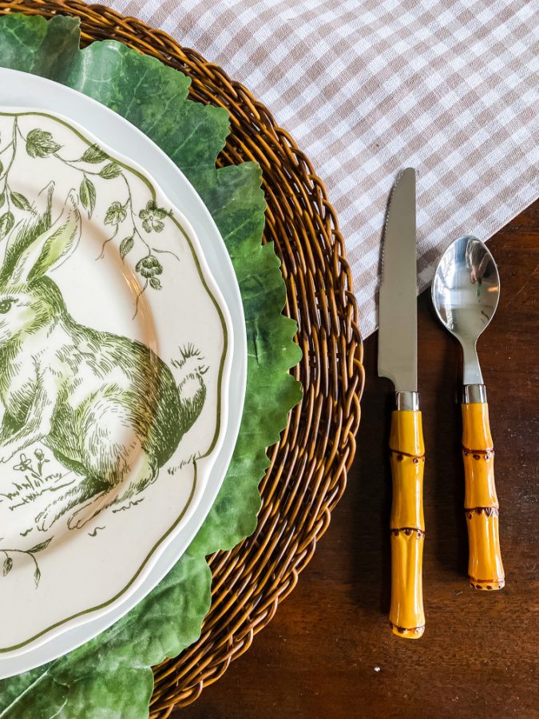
| the spot at 235,191 depth | 34.5cm |
| distance from camera to the spot at 85,581 | 31.5cm |
| estimated 3D distance, the table knife located at 406,407 to the silver knife blade located at 400,288 | 5.8cm |
| distance from the spoon located at 468,321 to the spot at 235,191 | 13.3cm |
